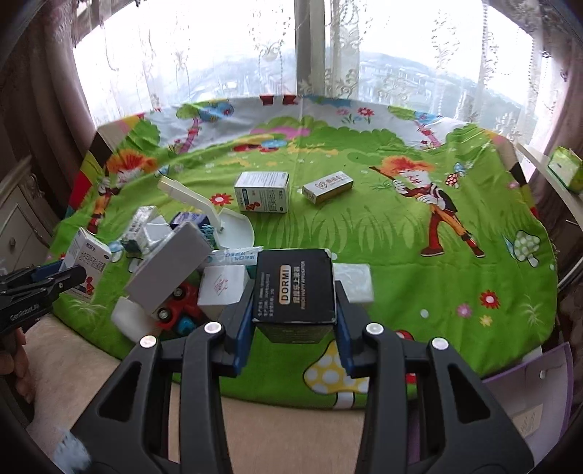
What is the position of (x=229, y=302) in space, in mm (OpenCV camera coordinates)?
(-52, 60, 168)

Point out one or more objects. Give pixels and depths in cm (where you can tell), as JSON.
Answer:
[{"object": "red toy car", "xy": [179, 303], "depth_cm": 17.5}, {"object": "black DORMI box", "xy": [295, 288], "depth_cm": 10.0}, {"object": "purple bag", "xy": [528, 394]}, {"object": "white scoop", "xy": [219, 219], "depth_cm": 23.9}]

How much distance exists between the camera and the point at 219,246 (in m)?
0.23

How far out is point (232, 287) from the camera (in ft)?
0.58

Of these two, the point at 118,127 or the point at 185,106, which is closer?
the point at 118,127

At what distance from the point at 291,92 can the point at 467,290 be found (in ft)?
1.96

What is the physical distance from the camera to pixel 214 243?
24.4 cm

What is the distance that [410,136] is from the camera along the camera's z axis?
45.8 cm

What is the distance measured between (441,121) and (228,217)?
0.56 m

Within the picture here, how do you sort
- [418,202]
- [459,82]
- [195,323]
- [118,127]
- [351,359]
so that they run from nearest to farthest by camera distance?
[351,359]
[195,323]
[418,202]
[118,127]
[459,82]

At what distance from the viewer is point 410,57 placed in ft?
1.33

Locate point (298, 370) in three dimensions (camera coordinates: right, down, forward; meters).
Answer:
(0.003, 0.122, 0.163)

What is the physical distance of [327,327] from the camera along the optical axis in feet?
0.31

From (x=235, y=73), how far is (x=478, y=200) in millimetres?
641

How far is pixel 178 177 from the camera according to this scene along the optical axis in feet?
1.24

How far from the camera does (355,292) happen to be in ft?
0.59

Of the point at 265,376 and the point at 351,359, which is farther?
the point at 265,376

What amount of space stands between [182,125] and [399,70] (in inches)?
23.65
